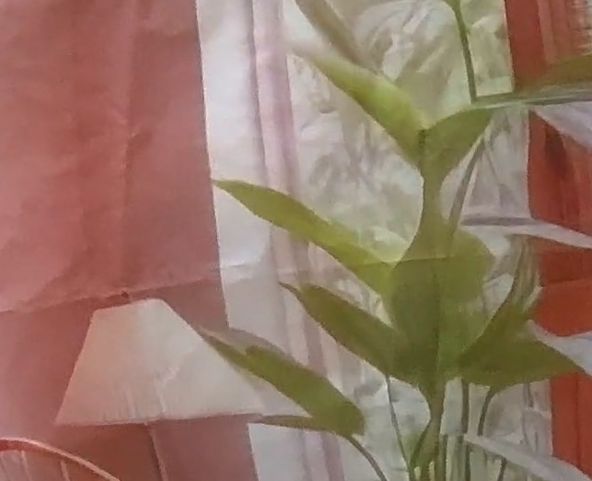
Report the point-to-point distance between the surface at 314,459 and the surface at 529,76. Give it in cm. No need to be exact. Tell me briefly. About 39 centimetres apart.
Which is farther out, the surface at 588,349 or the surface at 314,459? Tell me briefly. It's the surface at 314,459.
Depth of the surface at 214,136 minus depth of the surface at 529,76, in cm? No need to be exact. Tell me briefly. Depth difference is 8 centimetres.
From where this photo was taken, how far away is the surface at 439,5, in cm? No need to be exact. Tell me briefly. Estimated at 57 centimetres.
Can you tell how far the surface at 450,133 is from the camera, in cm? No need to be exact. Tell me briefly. Estimated at 56 centimetres.
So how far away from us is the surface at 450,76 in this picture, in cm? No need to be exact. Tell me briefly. Around 56 centimetres.
